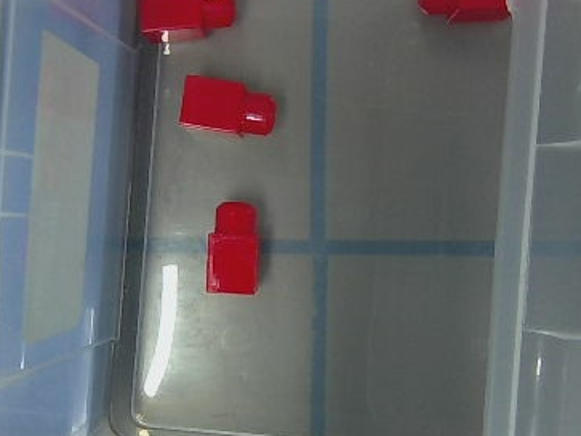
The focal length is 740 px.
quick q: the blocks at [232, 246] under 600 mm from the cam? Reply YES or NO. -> YES
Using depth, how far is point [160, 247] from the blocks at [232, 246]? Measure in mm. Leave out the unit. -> 59
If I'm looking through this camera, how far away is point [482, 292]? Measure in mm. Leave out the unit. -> 487
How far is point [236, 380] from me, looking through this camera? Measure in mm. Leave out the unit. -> 483
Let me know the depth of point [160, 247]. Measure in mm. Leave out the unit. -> 485
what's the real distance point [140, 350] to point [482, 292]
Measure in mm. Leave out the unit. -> 228
